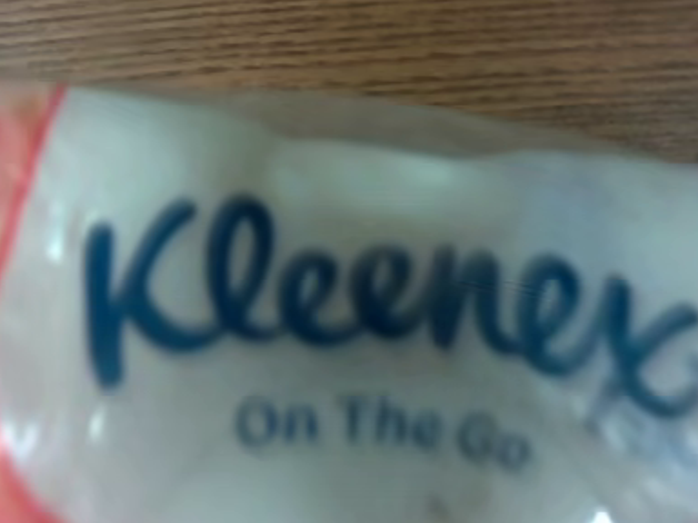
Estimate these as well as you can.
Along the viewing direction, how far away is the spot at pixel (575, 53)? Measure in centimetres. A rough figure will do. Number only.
14

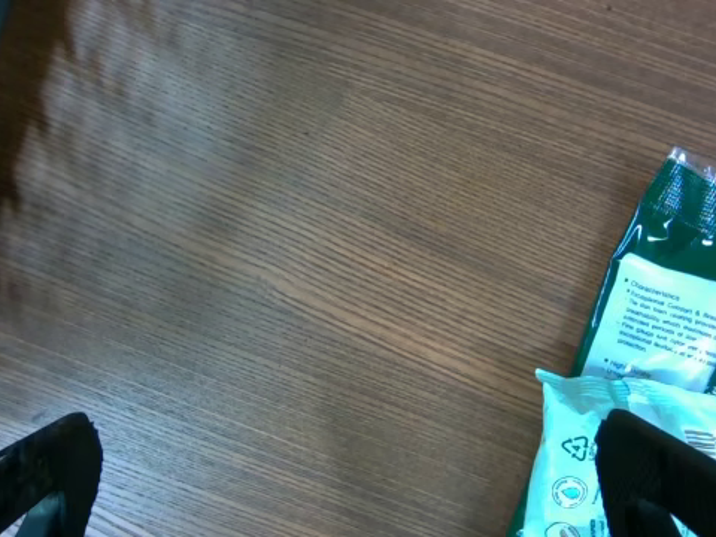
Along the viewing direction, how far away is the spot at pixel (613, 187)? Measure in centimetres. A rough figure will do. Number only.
21

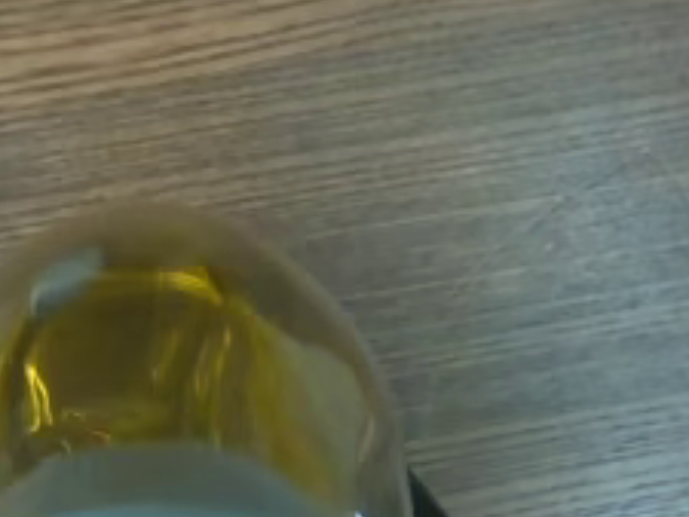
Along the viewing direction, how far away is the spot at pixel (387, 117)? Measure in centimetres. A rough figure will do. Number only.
22

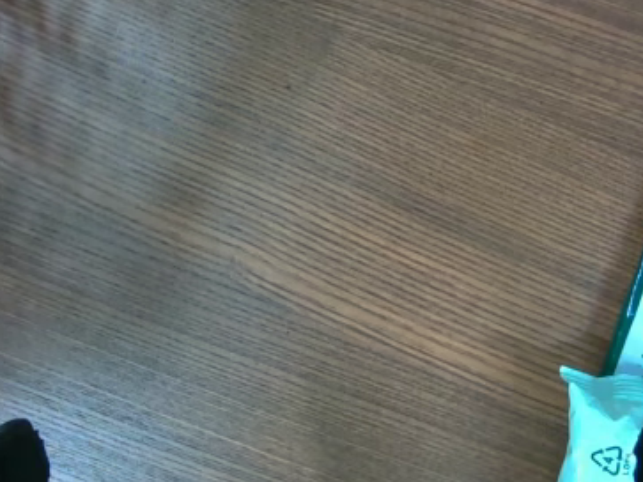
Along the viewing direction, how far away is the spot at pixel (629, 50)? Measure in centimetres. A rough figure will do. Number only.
21

